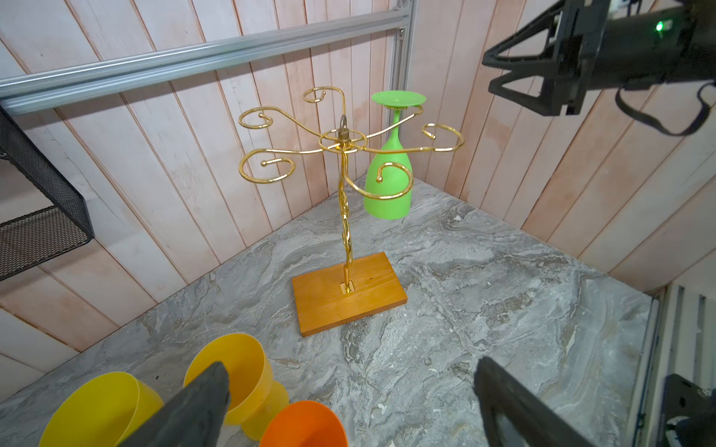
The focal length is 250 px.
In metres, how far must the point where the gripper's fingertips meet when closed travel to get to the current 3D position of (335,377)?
0.373

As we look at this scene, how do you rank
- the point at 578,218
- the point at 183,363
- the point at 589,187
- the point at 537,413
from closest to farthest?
the point at 537,413, the point at 183,363, the point at 589,187, the point at 578,218

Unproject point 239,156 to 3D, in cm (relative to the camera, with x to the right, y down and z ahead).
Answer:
(-23.7, -14.7, 53.5)

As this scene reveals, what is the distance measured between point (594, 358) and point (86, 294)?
89.9 cm

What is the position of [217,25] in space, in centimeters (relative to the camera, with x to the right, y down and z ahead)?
(-21.9, -31.7, 41.4)

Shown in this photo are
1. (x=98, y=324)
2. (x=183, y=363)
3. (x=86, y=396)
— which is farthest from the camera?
(x=98, y=324)

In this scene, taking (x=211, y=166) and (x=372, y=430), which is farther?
(x=211, y=166)

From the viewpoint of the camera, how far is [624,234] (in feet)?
1.799

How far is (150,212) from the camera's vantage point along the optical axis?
1.520ft

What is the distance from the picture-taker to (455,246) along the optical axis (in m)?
0.604

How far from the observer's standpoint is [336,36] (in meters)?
0.513

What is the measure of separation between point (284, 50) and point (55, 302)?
1.845 ft

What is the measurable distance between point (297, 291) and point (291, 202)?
26.4cm

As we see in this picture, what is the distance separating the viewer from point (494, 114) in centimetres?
62.0

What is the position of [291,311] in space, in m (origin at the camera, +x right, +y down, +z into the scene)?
(-0.118, 0.152, 0.504)

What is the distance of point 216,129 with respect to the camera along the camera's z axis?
0.482m

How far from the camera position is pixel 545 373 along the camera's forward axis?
41.7 centimetres

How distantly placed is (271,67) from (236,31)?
0.078m

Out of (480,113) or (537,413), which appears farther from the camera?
(480,113)

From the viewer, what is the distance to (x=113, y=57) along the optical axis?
0.349 m

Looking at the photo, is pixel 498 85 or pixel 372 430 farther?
pixel 372 430

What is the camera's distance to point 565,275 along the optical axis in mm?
545

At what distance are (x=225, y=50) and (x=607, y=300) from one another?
0.823 m

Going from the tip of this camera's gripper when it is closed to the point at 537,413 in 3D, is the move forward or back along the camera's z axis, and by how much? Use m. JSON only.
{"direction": "back", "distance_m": 0.028}

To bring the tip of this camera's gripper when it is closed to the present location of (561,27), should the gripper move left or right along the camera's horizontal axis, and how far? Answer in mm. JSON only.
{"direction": "right", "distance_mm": 202}

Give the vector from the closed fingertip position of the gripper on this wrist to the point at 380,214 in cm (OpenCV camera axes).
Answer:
(4.9, -7.6, 31.4)

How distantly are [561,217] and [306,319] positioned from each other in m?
0.651
